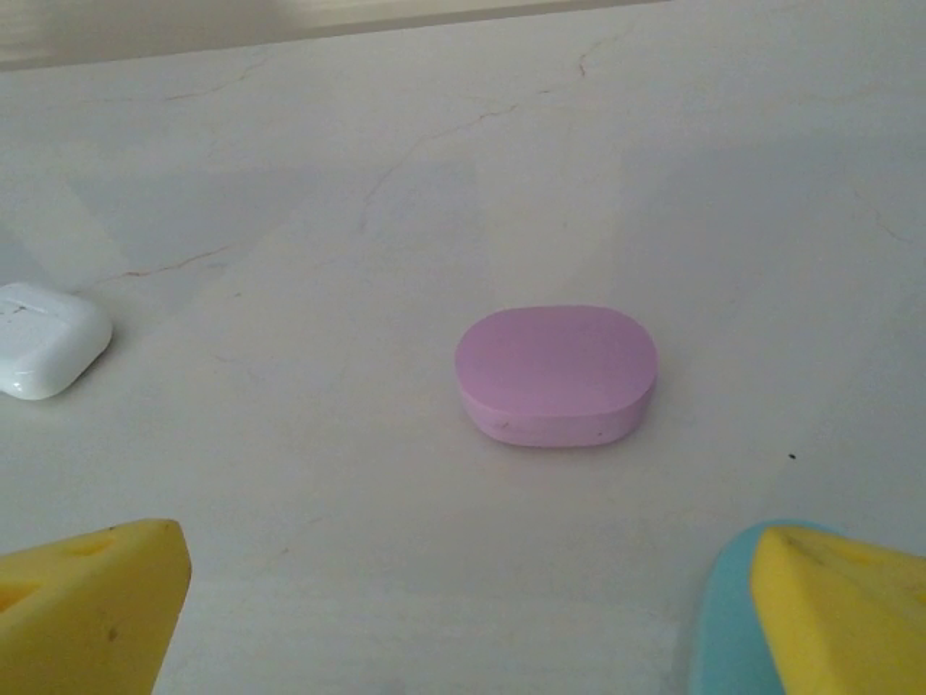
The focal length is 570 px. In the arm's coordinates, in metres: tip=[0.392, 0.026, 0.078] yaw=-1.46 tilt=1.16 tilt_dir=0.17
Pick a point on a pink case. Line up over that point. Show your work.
Pink case: at (556, 374)
Going straight down, the gripper lands at: (500, 641)
Offset right in the image ≈ 0.020 m
Offset up in the image ≈ 0.062 m
Image right, in the arm's axes = (cos(yaw), sin(yaw)) = (cos(-1.46), sin(-1.46)) = (0.111, -0.994)
Image up, in the arm's axes = (-sin(yaw), cos(yaw)) = (0.994, 0.111)
Move = offset right × image right + offset up × image up = 0.020 × (0.111, -0.994) + 0.062 × (0.994, 0.111) = (0.064, -0.013) m
Target = tip + move = (0.392, 0.026) + (0.064, -0.013) = (0.456, 0.013) m
Distance to move = √(0.064² + (-0.013)²) = 0.065 m
Lined up to begin with (within 0.02 m)? 0.065 ≥ 0.02, so no
